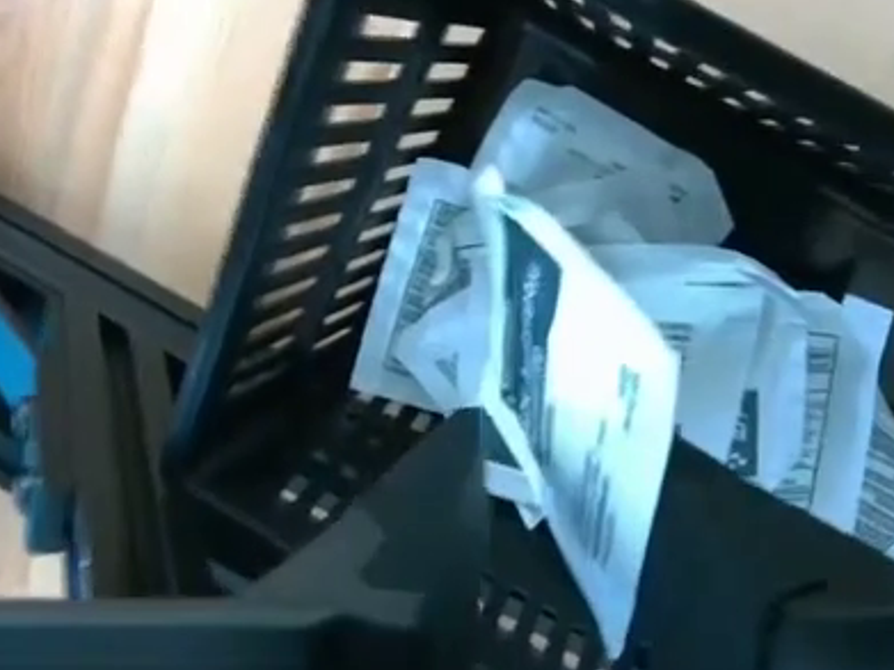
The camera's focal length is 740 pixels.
Where would you grab the white printed packet at <584, 440>, its left or right side, to pull it out toward the nearest side edge of the image? Right
Which side edge of the frame is the white printed packet at <584, 440> closest to: left or right? Right
